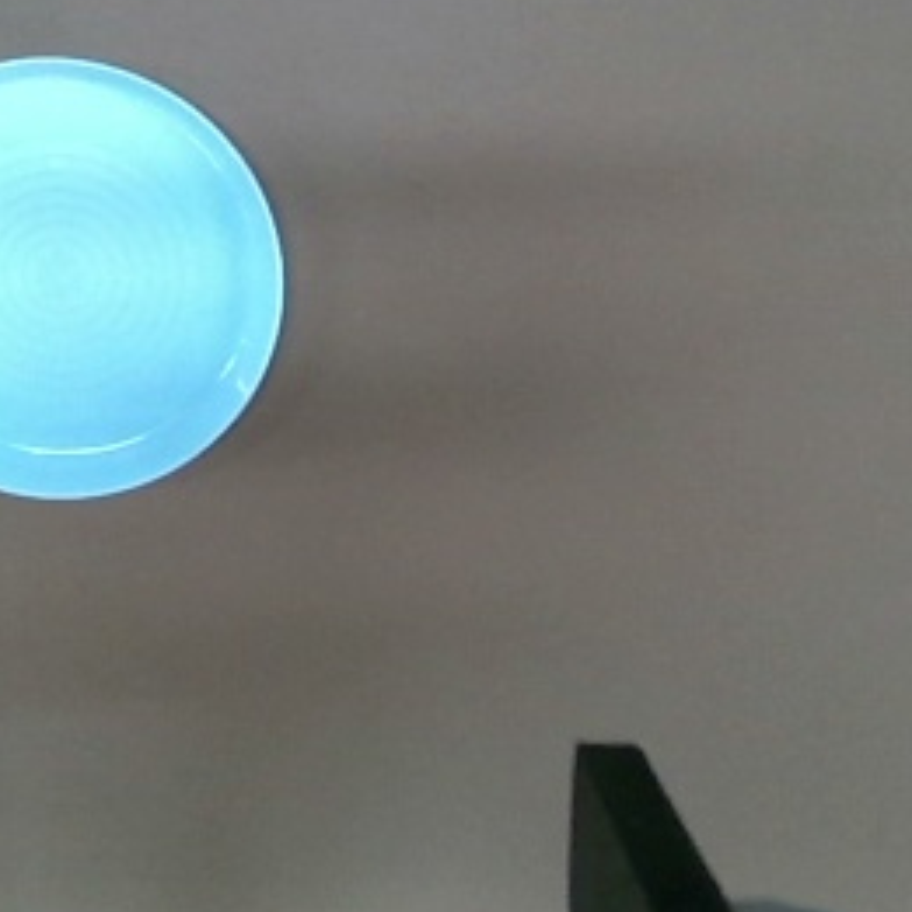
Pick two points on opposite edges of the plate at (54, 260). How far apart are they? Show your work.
True size ~ 18.3 cm
Opposite edges: (54, 61), (54, 497)
Apparent size = 497 - 61 = 436 px
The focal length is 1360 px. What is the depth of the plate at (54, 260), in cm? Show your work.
Depth = focal length * true size / apparent size = 1360 * 18.3 / 436 = 57.1 cm
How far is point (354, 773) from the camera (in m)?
0.62
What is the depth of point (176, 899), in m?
0.63
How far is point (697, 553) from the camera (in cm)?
60.0
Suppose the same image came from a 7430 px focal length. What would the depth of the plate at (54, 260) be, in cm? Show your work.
Depth = focal length * true size / apparent size = 7430 * 18.3 / 436 = 311.9 cm
